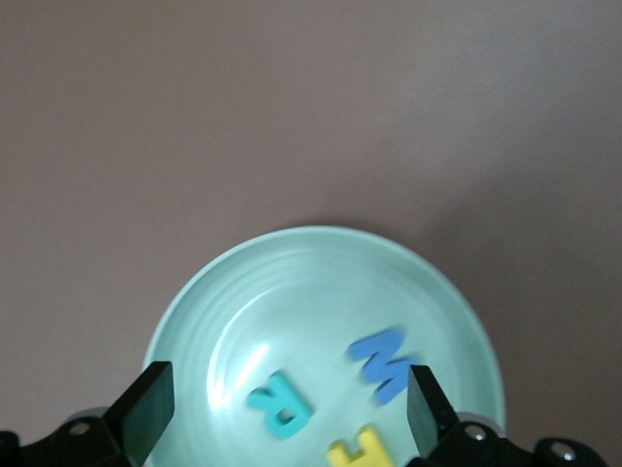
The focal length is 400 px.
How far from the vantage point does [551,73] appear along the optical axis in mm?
247

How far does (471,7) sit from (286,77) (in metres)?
0.128

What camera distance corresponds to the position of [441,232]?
0.245 meters

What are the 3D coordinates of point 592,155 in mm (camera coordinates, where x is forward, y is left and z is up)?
(241, -173, 48)

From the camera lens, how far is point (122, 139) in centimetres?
26.7

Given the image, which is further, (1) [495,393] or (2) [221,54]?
(2) [221,54]

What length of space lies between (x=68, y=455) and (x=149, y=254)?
17.7 centimetres

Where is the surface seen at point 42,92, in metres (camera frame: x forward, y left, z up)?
(0.275, 0.185, 0.097)

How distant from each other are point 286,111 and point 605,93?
0.655 feet

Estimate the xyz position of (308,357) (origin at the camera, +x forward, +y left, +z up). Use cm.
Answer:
(24.3, 0.1, -7.6)

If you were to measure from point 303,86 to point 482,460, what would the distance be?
22.8cm

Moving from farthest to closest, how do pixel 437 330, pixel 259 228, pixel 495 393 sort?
pixel 259 228, pixel 437 330, pixel 495 393

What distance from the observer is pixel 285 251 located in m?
0.237

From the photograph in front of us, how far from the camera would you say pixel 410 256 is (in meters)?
0.217

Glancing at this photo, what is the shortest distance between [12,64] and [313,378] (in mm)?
295

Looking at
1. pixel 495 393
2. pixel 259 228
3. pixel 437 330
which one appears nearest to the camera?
pixel 495 393

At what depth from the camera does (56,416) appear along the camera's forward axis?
257mm

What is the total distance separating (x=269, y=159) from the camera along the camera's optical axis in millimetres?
258

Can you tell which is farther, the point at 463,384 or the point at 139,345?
the point at 139,345

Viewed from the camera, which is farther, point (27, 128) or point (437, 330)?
point (27, 128)

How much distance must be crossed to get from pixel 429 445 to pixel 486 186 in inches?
6.83

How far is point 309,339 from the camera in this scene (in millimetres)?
244

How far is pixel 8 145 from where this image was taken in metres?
0.274
